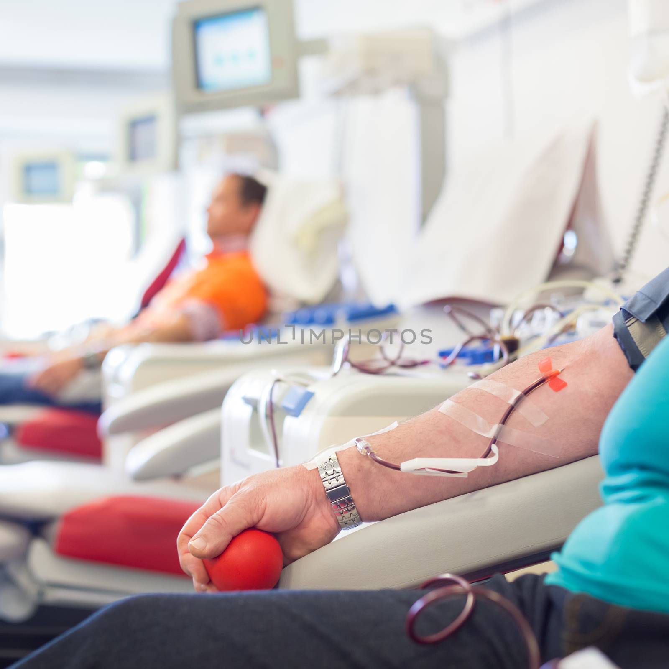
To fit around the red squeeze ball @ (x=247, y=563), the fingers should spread 0.067 metres.
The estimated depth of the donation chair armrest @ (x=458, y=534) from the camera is 1.002 metres.
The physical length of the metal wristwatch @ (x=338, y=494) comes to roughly 0.067 metres.
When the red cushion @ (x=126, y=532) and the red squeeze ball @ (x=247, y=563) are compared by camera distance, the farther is the red cushion.
